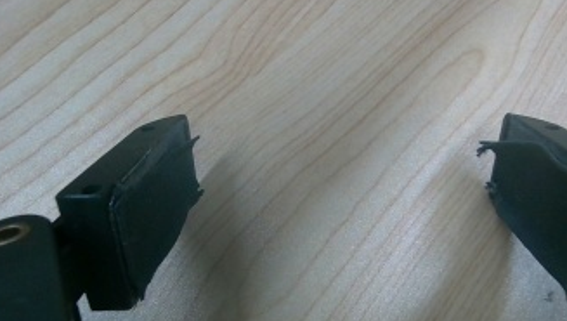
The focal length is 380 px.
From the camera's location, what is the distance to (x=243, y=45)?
0.405 ft

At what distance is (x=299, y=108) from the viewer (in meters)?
0.114

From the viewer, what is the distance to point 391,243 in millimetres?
97

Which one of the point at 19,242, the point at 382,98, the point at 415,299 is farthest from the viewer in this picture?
the point at 382,98

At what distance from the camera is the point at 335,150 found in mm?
108

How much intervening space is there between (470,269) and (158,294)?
0.080 metres

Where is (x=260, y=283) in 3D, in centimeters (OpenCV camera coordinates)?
(-0.5, 3.1, 9.7)

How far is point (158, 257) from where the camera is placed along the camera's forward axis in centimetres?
8.0

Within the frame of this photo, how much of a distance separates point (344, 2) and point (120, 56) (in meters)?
0.076

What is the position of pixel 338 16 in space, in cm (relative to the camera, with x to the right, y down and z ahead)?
(1.9, -4.9, 12.5)

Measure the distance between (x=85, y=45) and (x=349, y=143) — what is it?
0.092 m

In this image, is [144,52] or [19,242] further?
[144,52]

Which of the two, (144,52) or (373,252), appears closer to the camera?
(373,252)

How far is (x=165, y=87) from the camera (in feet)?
0.394

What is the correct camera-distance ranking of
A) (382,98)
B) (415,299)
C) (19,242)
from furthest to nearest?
1. (382,98)
2. (415,299)
3. (19,242)

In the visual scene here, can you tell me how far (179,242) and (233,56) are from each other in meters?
0.059

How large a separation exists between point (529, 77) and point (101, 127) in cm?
13.3

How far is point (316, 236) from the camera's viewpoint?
100mm

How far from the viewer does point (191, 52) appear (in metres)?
0.124

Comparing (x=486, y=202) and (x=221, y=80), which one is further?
(x=221, y=80)

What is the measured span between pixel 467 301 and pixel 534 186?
34 mm

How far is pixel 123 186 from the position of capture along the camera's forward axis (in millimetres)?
68

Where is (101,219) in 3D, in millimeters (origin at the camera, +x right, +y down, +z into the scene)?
(-30, 10, 66)
